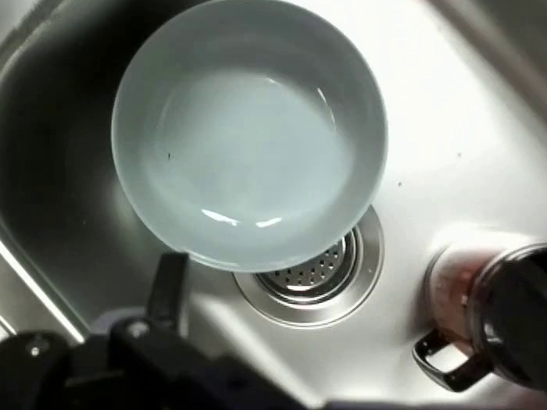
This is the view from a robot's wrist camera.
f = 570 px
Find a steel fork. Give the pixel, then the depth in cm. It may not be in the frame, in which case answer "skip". skip
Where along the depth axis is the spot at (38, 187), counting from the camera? 39.8 cm
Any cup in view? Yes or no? yes
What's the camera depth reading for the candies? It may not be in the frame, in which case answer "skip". skip
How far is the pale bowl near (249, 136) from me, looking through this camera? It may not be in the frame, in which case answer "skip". 43.7 cm
